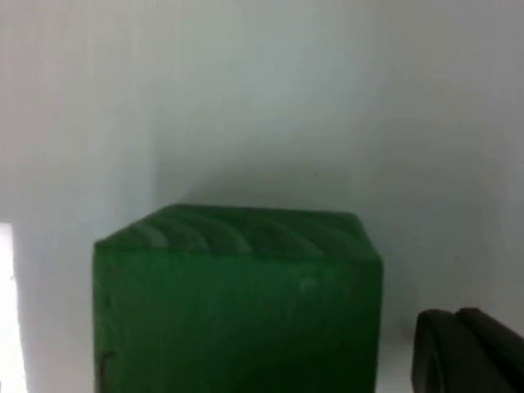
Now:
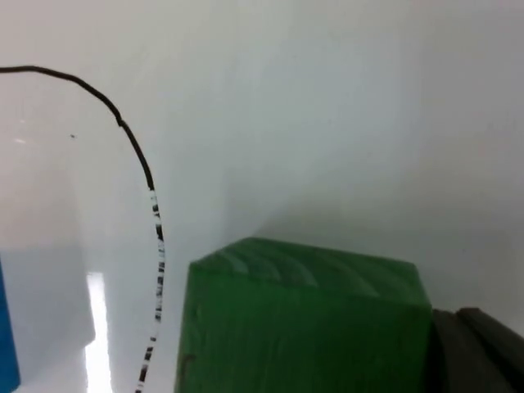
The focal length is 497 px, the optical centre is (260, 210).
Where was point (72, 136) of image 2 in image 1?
out of view
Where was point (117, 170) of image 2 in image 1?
out of view
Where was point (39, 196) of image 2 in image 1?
out of view
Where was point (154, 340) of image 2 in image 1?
out of view
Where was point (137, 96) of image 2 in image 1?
out of view
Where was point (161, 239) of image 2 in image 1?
out of view
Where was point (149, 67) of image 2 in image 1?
out of view
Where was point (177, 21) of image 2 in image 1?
out of view
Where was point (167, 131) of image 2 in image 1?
out of view
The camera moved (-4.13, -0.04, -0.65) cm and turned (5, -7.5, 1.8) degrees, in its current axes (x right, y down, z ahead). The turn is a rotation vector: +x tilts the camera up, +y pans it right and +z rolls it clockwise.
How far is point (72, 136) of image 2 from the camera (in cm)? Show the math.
In image 1: out of view, so can't triangulate
Estimated depth: about 16.4 cm
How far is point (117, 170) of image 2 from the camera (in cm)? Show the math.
In image 1: out of view, so can't triangulate
Estimated depth: about 16.0 cm
